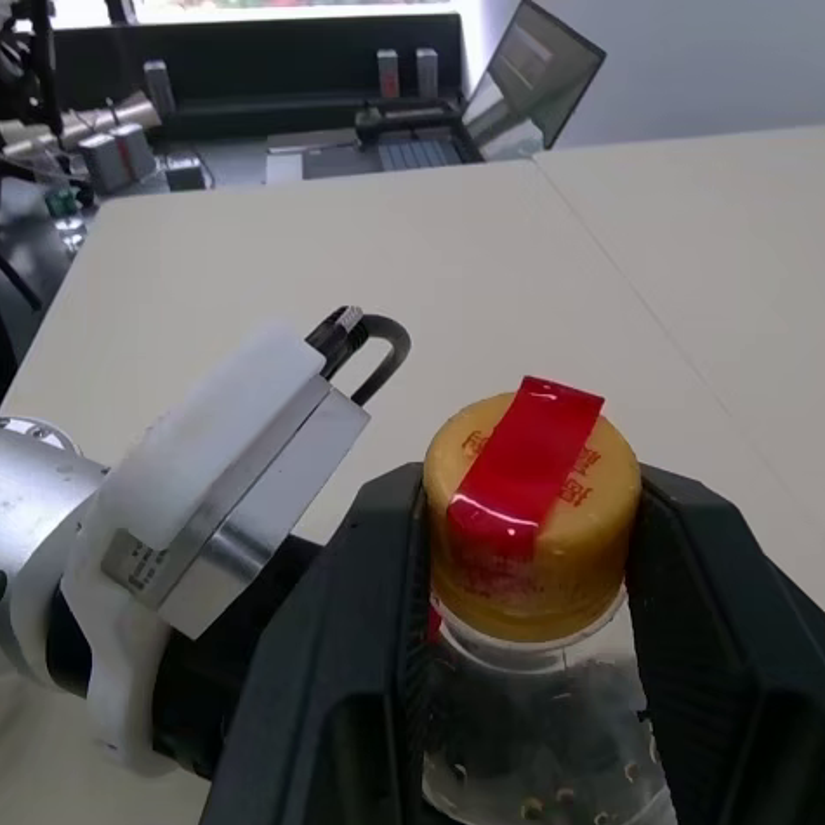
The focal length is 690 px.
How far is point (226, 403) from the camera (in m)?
0.105
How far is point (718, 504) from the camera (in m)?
0.080
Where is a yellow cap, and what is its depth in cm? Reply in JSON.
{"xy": [553, 591], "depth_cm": 8.4}
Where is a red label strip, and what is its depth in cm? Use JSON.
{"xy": [509, 487], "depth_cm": 8.4}
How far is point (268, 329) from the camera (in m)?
0.114
